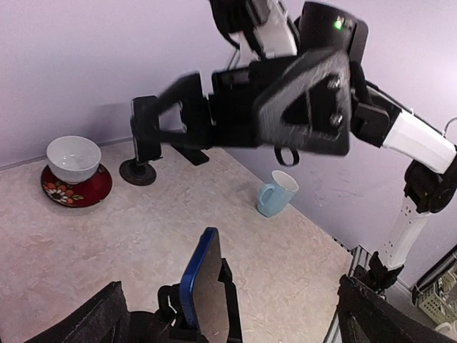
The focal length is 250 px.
> Lateral offset direction of the phone relative to the TCP: left or right?
(A) right
(B) left
(B)
> how far ahead of the gripper tips is the phone along its axis
(A) 2.3 centimeters
(B) 3.9 centimeters
(C) 1.3 centimeters
(B)
